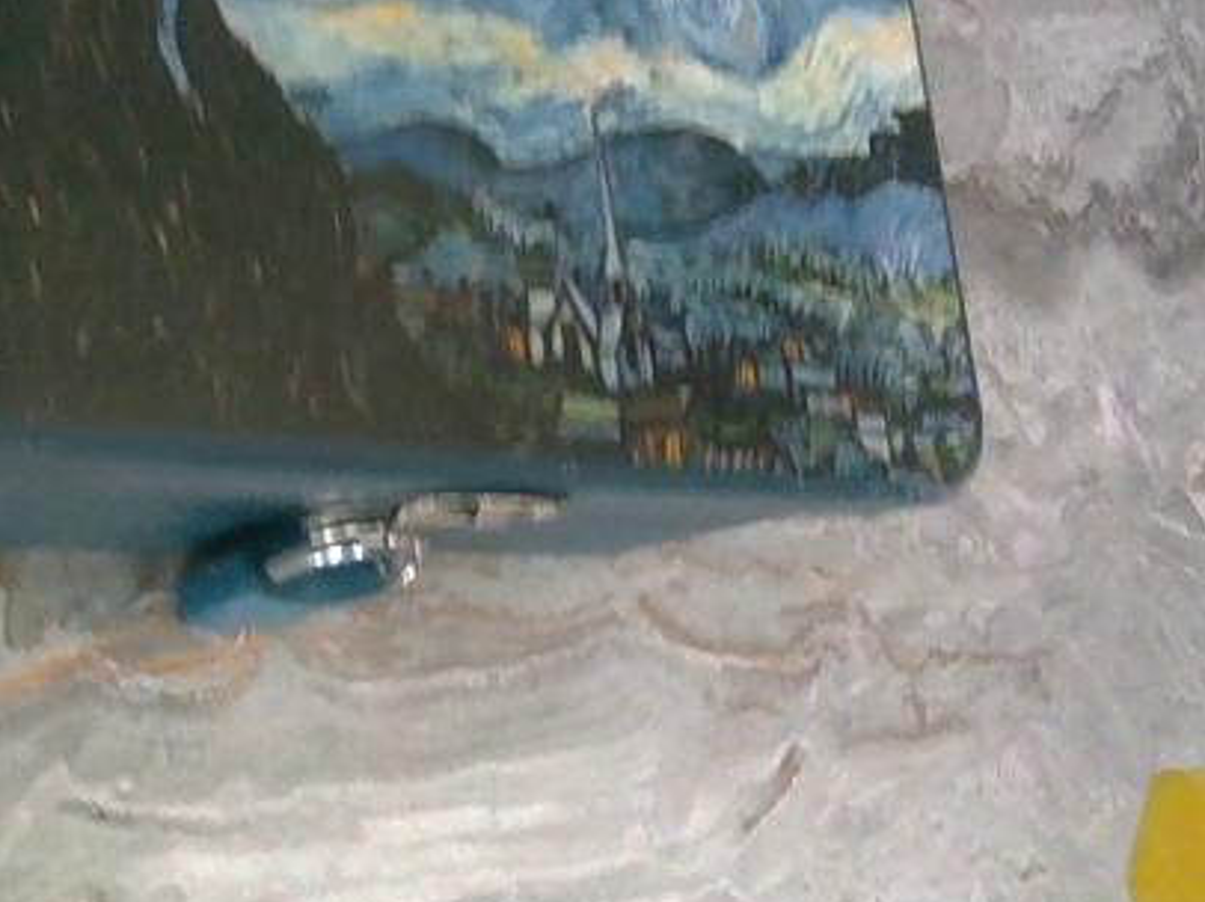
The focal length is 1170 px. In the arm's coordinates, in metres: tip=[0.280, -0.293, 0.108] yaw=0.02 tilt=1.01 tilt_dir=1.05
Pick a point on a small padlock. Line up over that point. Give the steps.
Small padlock: at (292, 559)
Going straight down, the gripper lands at: (116, 824)
Gap right in the image ≈ 0.003 m
Gap up in the image ≈ 0.031 m
Image right, in the arm's axes = (cos(yaw), sin(yaw)) = (cos(0.02), sin(0.02)) = (1.000, 0.020)
Image up, in the arm's axes = (-sin(yaw), cos(yaw)) = (-0.020, 1.000)
Move = gap right × image right + gap up × image up = 0.003 × (1.000, 0.020) + 0.031 × (-0.020, 1.000) = (0.002, 0.031) m
New position = tip + move = (0.280, -0.293) + (0.002, 0.031) = (0.282, -0.262) m
Length of the move = √(0.002² + 0.031²) = 0.031 m
Lined up before the move (within 0.02 m)? 0.031 ≥ 0.02, so no
